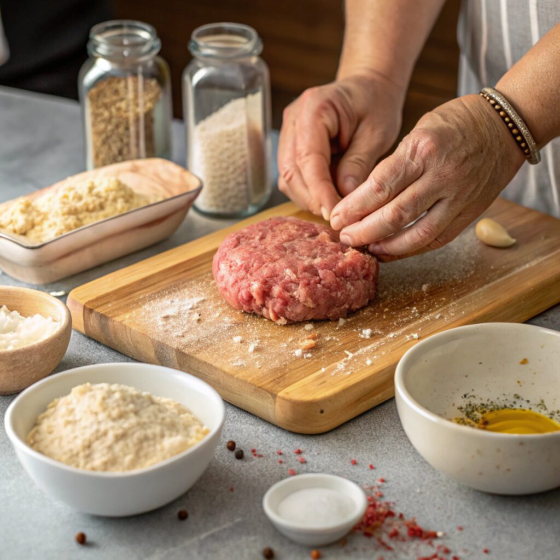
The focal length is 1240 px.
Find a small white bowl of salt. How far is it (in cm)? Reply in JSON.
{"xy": [314, 508], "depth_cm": 67.9}
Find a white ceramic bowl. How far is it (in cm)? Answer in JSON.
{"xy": [129, 483], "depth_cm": 66.3}
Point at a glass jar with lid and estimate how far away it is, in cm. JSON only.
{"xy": [228, 120], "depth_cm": 105.8}
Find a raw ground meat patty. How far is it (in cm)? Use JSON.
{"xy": [293, 272], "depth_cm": 86.8}
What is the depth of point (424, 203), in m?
0.874
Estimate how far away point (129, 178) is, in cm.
103.8
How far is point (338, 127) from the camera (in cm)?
102.7
